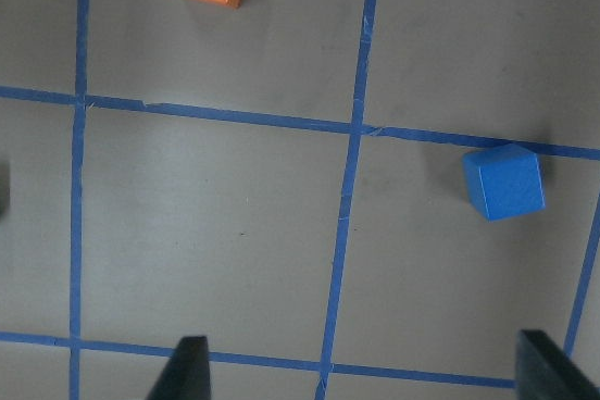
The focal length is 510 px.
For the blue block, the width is 0.066 m.
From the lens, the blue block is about 0.414 m away.
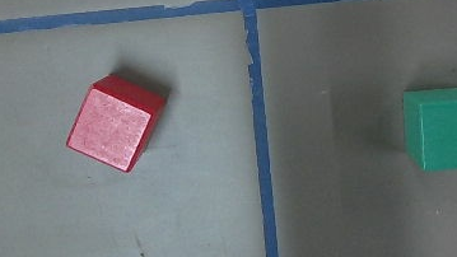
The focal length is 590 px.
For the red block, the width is 0.051 m.
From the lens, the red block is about 0.408 m away.
